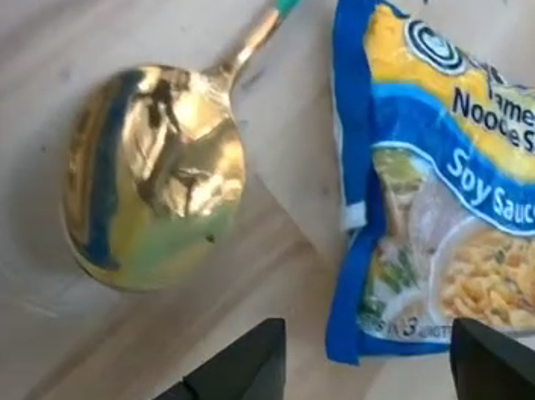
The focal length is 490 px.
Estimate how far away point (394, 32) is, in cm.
14.6
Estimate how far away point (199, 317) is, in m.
0.13
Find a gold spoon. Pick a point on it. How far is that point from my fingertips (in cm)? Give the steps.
Where the fingertips would meet: at (374, 337), depth ≈ 11.0 cm
Gold spoon: at (150, 171), depth ≈ 9.9 cm
Ahead = object depth - fingertip depth = 9.9 - 11.0 = -1.1 cm
Right of the fingertips ≈ -4.6 cm
Down from the fingertips ≈ -3.5 cm
Total distance = √(ahead² + right² + down²) = √((-1.1)² + (-4.6)² + (-3.5)²) = 5.9 cm
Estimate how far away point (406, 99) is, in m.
0.14
